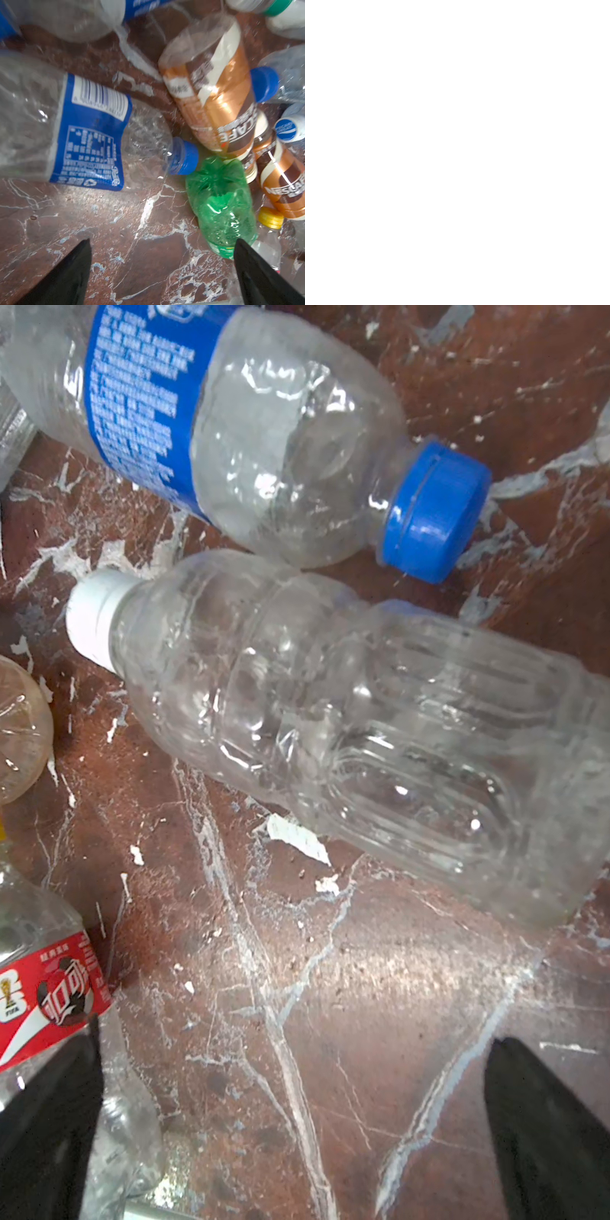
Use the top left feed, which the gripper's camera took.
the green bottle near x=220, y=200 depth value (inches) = 5.5
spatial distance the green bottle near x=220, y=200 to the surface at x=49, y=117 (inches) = 5.2
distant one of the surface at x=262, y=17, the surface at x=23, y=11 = surface at x=262, y=17
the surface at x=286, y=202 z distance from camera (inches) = 8.3
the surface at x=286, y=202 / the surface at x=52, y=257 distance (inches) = 10.5
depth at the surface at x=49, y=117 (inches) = 3.5
